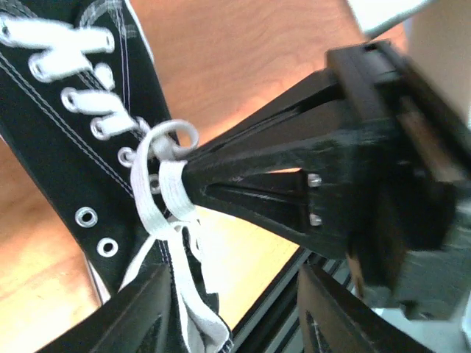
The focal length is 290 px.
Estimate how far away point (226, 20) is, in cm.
23.6
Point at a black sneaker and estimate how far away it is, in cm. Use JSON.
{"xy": [79, 84], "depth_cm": 12.3}
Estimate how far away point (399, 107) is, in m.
0.092
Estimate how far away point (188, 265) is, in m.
0.152
